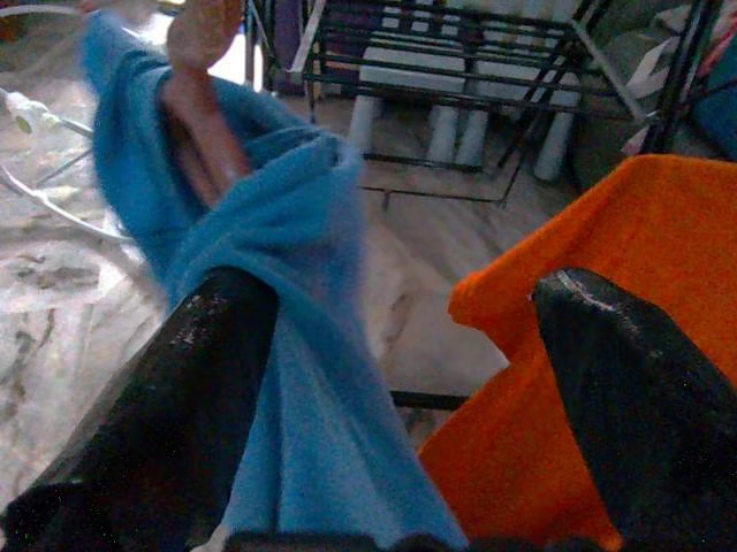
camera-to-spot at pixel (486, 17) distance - 102 centimeters
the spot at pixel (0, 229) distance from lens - 103 centimeters
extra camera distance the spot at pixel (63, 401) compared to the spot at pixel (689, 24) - 16 centimeters
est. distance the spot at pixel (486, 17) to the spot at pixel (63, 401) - 113 centimeters
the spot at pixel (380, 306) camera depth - 100 centimeters
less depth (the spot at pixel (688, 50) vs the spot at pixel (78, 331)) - The spot at pixel (688, 50)
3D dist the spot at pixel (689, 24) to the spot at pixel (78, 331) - 112 centimeters
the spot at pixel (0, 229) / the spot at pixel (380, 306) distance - 86 centimeters
